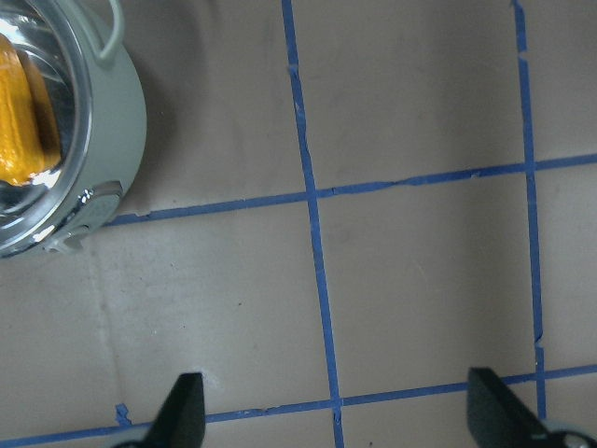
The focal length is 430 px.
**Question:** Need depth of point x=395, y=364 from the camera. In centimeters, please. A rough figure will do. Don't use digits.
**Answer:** forty-nine centimetres

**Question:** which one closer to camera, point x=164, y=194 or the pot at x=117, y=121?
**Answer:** the pot at x=117, y=121

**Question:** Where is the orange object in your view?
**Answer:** Inside the round metal container

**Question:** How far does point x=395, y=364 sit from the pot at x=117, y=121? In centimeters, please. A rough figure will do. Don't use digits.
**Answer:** thirty-eight centimetres

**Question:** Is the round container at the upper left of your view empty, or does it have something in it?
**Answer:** It has something in it.

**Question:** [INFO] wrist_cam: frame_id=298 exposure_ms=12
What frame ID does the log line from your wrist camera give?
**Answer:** 298

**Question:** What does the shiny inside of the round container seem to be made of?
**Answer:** Metal

